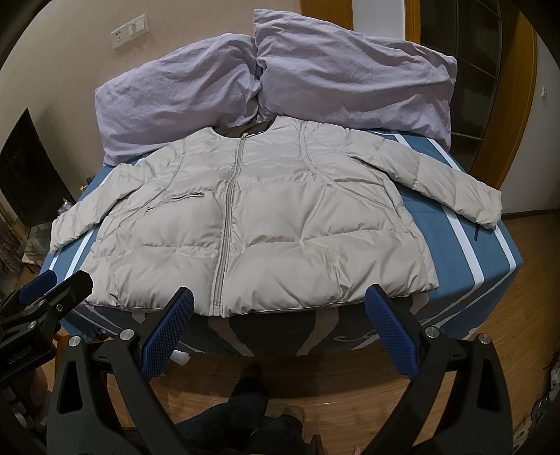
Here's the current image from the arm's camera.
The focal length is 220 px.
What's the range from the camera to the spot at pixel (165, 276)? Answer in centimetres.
26.5 cm
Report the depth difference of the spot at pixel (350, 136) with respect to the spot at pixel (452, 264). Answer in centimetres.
21.0 cm
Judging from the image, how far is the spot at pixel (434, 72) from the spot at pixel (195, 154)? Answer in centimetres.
74.2 cm
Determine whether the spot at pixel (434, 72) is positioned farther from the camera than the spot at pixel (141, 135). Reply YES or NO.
NO
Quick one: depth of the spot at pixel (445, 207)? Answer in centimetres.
34.1 cm
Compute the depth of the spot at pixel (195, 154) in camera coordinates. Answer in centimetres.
49.9 cm
